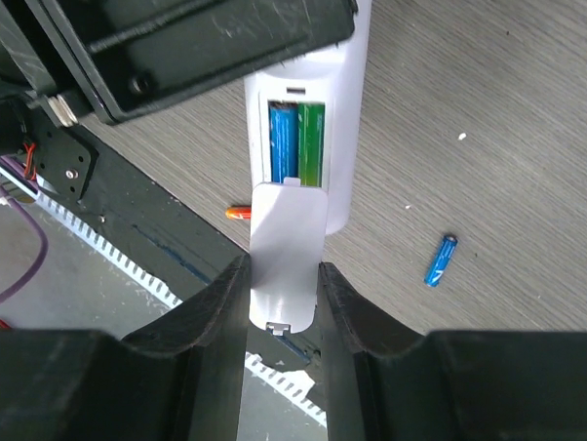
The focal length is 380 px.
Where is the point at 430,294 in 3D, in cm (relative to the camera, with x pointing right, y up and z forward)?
(11.1, -6.0, 31.0)

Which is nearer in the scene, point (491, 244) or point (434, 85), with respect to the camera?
point (434, 85)

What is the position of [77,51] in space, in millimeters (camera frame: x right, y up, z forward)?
(-65, 51, 113)

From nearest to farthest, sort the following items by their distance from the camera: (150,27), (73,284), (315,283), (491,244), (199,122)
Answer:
(150,27), (315,283), (491,244), (199,122), (73,284)

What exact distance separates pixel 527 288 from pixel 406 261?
88 millimetres

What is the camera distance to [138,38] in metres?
0.120

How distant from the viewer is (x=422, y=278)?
12.07 inches

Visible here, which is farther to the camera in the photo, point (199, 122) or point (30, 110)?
point (30, 110)

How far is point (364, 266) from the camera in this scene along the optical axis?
0.320m

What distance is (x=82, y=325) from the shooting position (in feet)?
1.618

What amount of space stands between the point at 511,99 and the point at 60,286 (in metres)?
0.514

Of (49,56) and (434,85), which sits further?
(434,85)

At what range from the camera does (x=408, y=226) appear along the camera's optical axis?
292 mm

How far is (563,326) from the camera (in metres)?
0.284

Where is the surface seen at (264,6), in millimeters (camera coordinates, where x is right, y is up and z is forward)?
(-8, 63, 111)

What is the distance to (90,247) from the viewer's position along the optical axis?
1.389 ft

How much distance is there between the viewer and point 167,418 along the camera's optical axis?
53mm

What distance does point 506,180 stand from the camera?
0.255 m

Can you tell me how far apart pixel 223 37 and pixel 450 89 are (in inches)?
7.00

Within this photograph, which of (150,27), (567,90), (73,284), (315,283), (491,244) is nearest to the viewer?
(150,27)

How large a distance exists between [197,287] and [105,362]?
0.370 m

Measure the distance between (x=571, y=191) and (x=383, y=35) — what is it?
0.517ft

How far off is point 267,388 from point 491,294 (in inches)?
10.22
